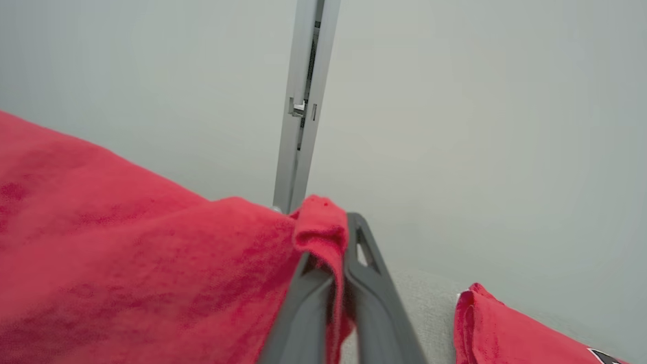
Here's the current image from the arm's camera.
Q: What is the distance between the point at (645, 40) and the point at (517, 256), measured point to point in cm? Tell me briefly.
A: About 44.7 cm.
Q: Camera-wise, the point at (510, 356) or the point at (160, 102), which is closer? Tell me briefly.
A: The point at (510, 356), by the look of it.
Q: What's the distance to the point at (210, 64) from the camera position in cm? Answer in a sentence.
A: Its depth is about 77.7 cm.
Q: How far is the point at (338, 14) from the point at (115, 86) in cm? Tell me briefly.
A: 59.4 cm or so.
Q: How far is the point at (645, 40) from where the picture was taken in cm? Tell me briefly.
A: Roughly 54.0 cm from the viewpoint.
